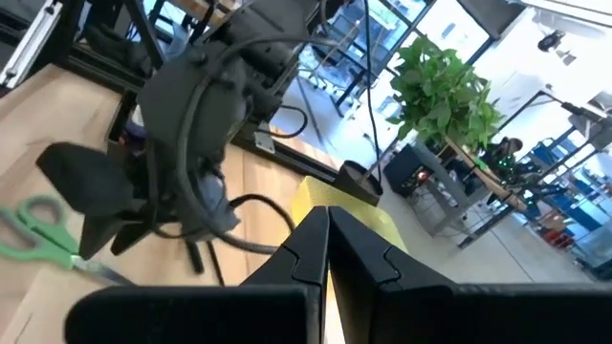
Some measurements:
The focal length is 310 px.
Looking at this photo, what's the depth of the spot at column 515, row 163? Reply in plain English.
I'd estimate 141.4 inches.
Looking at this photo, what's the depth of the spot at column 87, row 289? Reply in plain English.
I'd estimate 12.5 inches.
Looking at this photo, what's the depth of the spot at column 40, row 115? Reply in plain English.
I'd estimate 17.3 inches.
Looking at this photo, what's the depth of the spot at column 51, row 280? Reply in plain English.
I'd estimate 11.9 inches.
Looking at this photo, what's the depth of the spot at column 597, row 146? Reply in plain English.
I'd estimate 142.1 inches.
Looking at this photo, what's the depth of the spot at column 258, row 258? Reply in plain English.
I'd estimate 19.3 inches.
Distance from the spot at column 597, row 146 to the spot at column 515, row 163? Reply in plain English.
roughly 39.1 inches
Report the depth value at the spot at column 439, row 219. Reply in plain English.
About 145.3 inches.
